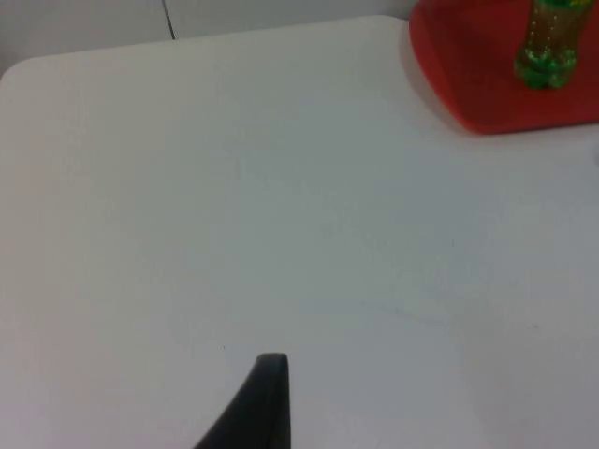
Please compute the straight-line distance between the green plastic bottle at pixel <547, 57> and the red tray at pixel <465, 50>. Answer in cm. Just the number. 11.1
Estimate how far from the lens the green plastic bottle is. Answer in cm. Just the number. 58.9
